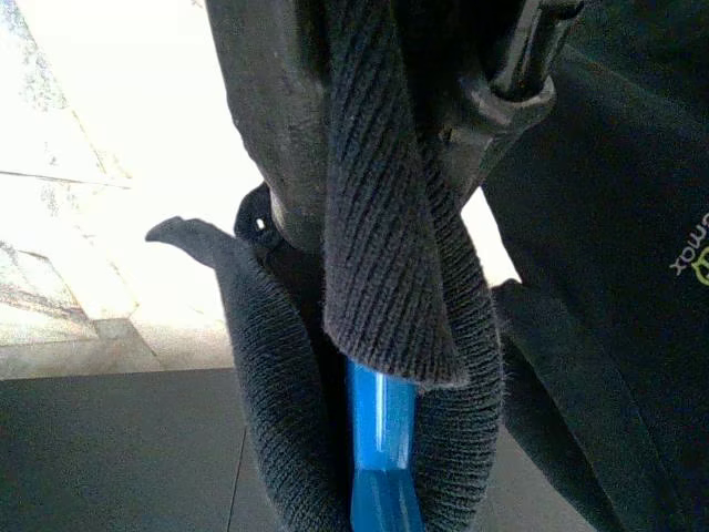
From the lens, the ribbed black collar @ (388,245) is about 5 centimetres away.
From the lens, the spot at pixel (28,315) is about 102 centimetres away.
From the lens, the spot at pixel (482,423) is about 8 centimetres away.
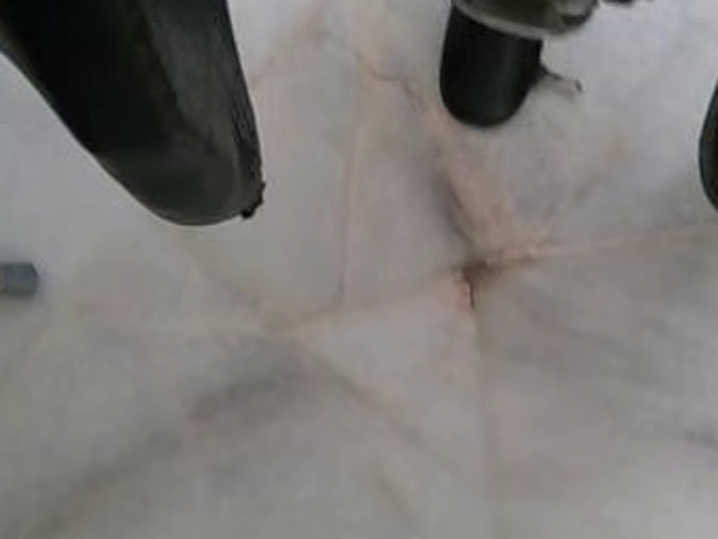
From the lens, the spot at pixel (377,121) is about 63 centimetres away.
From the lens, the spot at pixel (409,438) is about 60 centimetres away.
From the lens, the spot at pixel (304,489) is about 61 centimetres away.
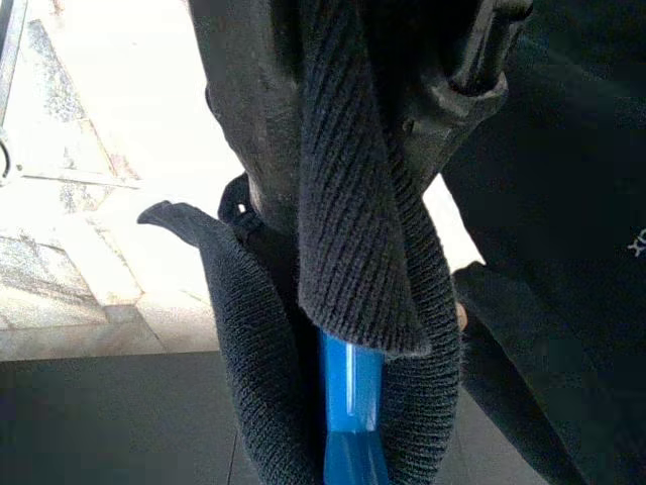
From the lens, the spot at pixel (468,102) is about 6 centimetres away.
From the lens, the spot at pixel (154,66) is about 70 centimetres away.
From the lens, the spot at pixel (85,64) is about 71 centimetres away.
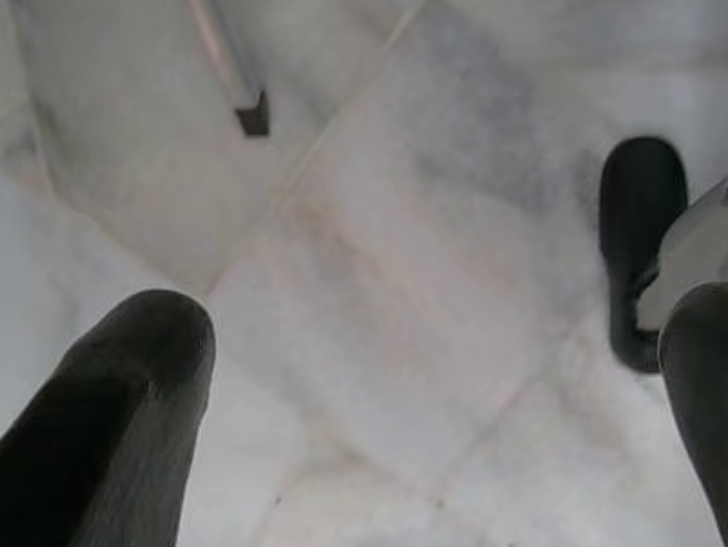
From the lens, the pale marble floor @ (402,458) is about 63 centimetres away.
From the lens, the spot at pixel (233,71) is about 54 centimetres away.
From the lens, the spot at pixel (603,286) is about 59 centimetres away.
